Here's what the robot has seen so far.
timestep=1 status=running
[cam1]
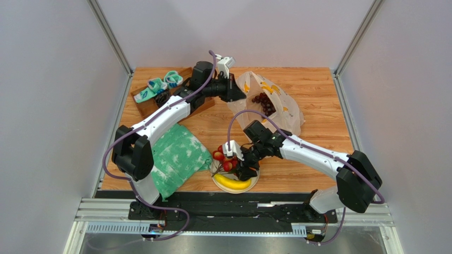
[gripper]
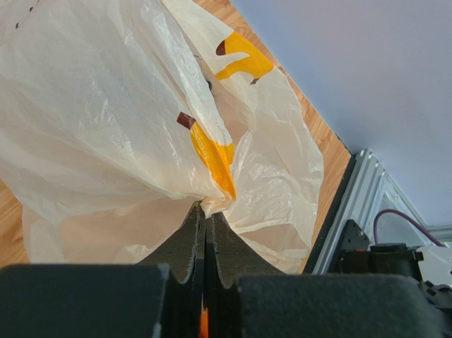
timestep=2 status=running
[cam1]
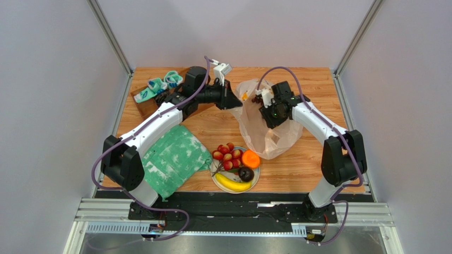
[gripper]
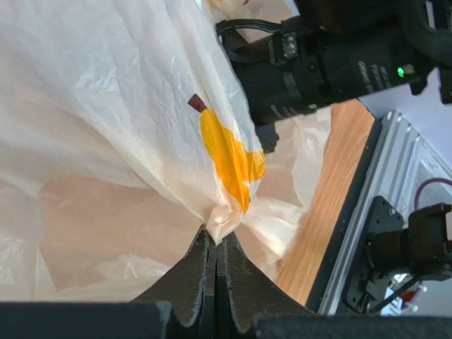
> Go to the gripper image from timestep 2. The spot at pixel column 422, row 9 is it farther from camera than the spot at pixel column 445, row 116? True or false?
False.
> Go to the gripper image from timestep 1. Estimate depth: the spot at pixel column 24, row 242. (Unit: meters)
About 0.292m.
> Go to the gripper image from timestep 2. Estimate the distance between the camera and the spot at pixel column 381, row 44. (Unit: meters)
I'd estimate 0.207m.
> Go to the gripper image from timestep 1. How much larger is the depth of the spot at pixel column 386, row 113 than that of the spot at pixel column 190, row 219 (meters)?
Approximately 0.545m.
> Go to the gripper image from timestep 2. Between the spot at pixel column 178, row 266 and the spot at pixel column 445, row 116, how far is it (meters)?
About 0.755m, straight-line.
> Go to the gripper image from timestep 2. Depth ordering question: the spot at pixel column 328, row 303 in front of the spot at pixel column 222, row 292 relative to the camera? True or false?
False.
